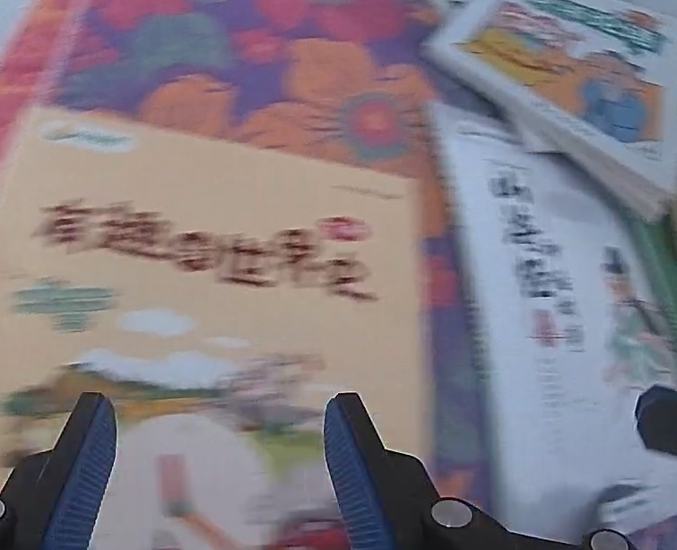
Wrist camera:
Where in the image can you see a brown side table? I don't see a brown side table.
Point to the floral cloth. (224, 26)
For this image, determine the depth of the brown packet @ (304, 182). I can't tell, because I don't see any brown packet.
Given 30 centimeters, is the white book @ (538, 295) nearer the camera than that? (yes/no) Yes
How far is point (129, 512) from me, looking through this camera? The camera is 14.2 centimeters from point (129, 512).
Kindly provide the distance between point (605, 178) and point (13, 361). 29.7 centimeters or so.
